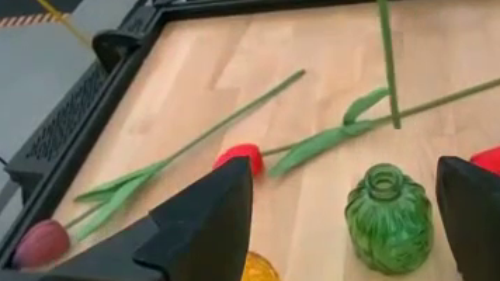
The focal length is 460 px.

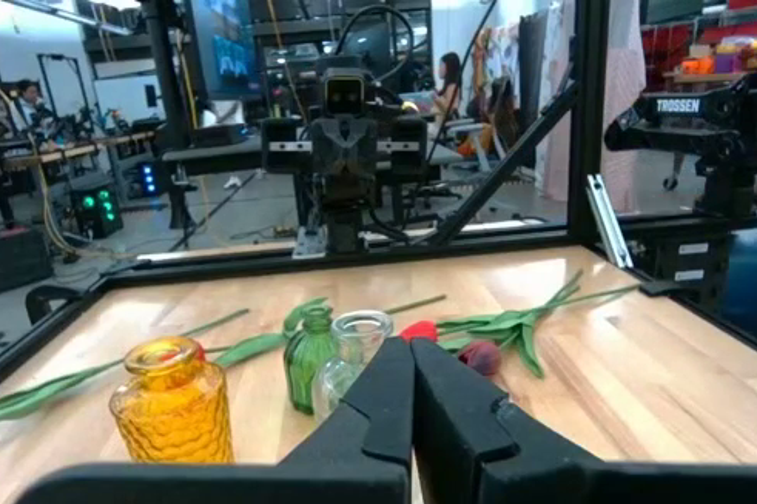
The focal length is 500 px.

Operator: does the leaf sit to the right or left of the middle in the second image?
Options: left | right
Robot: left
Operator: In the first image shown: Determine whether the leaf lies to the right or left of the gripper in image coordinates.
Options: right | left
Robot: right
